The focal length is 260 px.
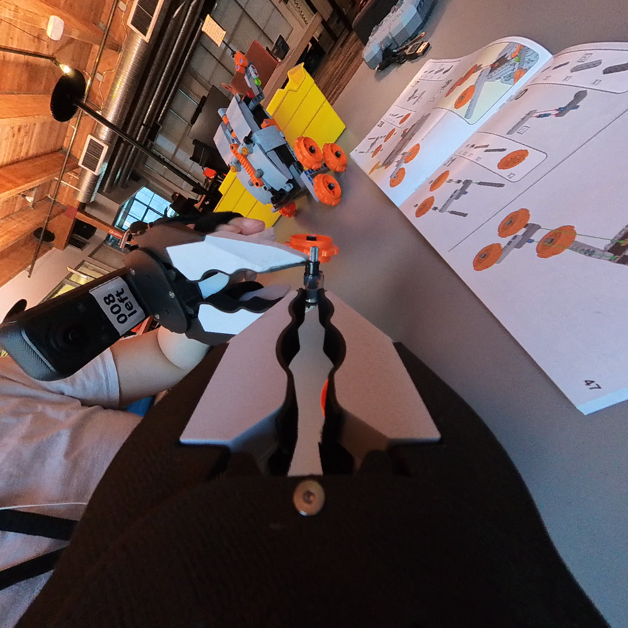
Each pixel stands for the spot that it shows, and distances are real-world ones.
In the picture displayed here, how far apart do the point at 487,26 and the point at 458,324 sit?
0.300 m

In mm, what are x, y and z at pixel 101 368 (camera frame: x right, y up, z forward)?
(-308, -79, 382)

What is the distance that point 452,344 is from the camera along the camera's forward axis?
0.141 metres

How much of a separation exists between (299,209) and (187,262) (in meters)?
0.297

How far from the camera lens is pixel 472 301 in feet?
0.466

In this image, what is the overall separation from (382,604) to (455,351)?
120 mm

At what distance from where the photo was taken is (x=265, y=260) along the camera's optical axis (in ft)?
0.485

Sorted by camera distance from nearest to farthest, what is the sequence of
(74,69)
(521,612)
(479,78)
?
1. (521,612)
2. (479,78)
3. (74,69)

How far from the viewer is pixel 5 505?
0.249m

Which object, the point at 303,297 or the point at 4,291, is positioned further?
the point at 4,291

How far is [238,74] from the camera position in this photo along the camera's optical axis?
216.8 centimetres

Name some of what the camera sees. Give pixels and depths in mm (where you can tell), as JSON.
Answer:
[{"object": "orange wheel", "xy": [310, 251]}, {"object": "yellow bin", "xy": [306, 112], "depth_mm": 401}, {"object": "open instruction booklet", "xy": [509, 203], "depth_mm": 147}]

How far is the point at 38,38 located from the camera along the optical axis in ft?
12.019

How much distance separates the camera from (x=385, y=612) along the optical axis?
3.8cm

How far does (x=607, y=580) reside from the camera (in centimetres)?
7.6

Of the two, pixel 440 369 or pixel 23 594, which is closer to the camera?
pixel 440 369

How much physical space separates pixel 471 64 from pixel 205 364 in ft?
0.982

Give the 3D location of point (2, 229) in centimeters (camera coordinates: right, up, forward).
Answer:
(-556.6, 151.5, 470.2)
